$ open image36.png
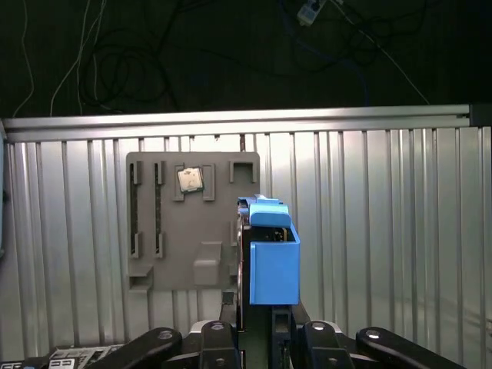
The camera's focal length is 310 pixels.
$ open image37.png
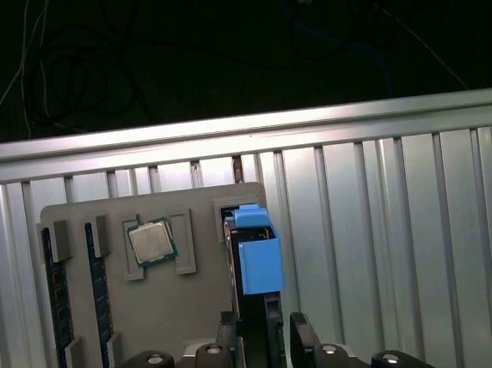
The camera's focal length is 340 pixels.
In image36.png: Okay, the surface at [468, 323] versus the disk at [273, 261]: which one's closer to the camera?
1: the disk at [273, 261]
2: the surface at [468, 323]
1
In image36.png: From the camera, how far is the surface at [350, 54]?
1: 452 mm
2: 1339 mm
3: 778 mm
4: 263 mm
2
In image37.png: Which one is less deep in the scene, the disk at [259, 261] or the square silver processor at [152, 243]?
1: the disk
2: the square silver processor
1
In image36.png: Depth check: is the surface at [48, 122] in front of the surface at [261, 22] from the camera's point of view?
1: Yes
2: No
1
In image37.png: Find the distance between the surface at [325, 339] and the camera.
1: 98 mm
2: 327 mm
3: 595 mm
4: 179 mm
2
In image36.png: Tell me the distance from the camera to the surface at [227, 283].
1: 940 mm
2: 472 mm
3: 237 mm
2
